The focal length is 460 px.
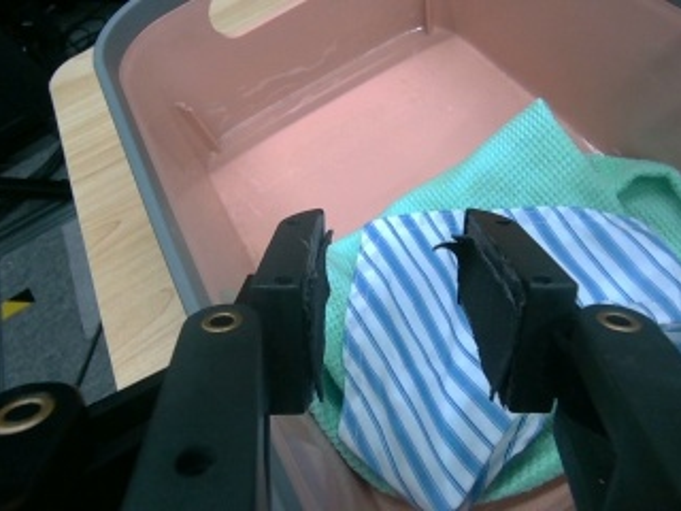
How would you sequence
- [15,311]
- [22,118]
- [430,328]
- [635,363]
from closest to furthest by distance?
[635,363] < [430,328] < [15,311] < [22,118]

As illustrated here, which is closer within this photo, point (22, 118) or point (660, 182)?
point (660, 182)

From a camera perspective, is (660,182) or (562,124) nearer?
(660,182)

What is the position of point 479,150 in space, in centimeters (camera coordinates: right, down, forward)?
(6.2, -4.7, 20.2)

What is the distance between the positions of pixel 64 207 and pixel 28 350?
1.233 ft

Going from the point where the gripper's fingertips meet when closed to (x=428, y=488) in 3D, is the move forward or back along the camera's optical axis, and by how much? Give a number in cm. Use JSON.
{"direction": "forward", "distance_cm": 2.9}

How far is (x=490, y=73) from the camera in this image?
0.259 metres

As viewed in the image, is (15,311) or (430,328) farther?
(15,311)

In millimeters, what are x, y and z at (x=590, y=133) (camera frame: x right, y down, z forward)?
(122, -60, 219)

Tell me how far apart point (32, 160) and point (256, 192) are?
4.438 feet

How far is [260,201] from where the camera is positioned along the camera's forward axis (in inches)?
10.00

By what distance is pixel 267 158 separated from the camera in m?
0.267

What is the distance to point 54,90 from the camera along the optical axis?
13.85 inches

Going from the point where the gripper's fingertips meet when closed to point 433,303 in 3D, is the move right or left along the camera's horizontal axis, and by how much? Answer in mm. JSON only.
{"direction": "right", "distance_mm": 20}

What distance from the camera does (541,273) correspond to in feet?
0.257

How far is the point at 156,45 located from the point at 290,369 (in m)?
0.206

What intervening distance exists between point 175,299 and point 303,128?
119mm

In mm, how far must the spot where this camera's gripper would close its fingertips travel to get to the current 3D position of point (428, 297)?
65

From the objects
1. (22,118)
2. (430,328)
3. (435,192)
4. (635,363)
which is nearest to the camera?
(635,363)

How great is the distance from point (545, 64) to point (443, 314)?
143 mm

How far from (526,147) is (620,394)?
0.156 meters

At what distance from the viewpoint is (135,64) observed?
219 millimetres

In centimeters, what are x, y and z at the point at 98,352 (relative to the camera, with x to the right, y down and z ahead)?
(-52.5, 21.1, 102.9)

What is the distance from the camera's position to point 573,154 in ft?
0.604

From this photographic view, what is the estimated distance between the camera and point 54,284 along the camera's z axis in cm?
114.8

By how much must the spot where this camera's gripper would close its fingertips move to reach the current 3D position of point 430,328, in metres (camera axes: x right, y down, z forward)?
(0.018, 0.025, 0.056)

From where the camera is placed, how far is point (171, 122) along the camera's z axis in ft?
0.795
